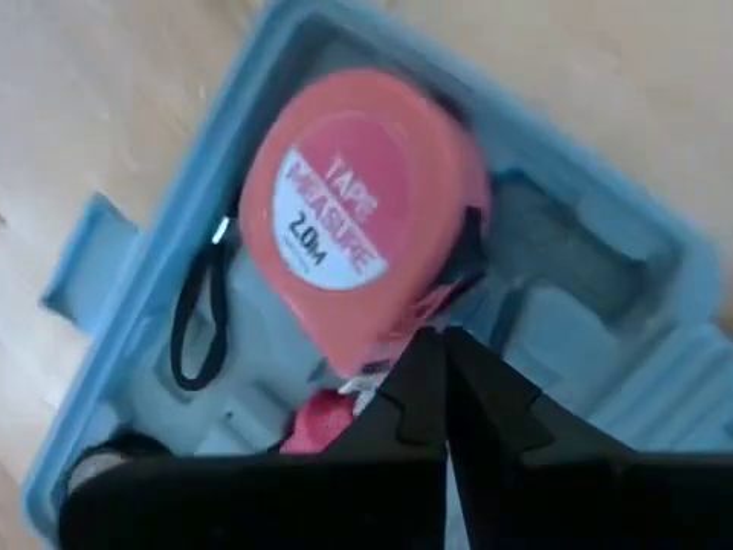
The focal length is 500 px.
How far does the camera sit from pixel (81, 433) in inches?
7.1 in
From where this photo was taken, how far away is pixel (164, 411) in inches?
6.7 in
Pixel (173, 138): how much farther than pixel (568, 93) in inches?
1.8 in
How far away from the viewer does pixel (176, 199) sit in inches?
5.9 in
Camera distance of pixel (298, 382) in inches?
5.8 in
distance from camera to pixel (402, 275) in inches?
4.1 in
